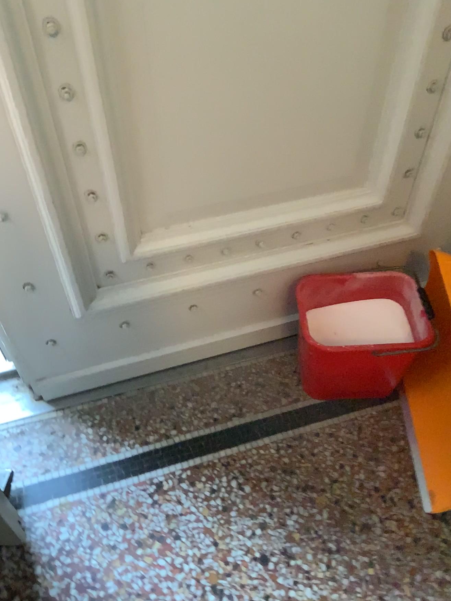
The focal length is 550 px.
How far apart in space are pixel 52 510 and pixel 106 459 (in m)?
0.16

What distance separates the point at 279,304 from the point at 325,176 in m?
0.40

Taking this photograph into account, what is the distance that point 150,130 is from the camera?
999 mm

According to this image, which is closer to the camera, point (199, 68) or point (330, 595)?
point (199, 68)

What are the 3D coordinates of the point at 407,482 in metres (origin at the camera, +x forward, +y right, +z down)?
(1.29, 0.43, 0.43)

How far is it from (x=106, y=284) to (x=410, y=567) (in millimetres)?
896

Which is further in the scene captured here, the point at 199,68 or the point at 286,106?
the point at 286,106

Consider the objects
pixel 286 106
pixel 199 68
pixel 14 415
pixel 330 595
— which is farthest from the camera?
pixel 14 415

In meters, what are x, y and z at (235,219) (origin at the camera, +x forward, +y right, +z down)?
(1.21, 0.02, -0.18)

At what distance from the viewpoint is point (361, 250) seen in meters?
1.42

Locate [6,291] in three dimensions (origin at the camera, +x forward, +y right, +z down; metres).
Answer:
(1.16, -0.46, -0.02)

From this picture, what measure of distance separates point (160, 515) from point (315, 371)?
0.49 m

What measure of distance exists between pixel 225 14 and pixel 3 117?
393 millimetres

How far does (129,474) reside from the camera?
51.3 inches

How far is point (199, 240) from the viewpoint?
1208 mm

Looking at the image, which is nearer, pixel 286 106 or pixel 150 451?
pixel 286 106

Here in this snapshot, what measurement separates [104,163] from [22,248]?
0.25 m

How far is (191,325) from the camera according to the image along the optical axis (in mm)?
1435

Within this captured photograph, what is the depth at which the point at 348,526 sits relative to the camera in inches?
48.2

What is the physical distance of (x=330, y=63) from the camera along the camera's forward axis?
1007mm

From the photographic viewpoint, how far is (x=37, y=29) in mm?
810

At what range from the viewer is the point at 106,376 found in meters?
1.46

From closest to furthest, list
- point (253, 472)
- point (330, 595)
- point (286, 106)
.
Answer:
point (286, 106) < point (330, 595) < point (253, 472)
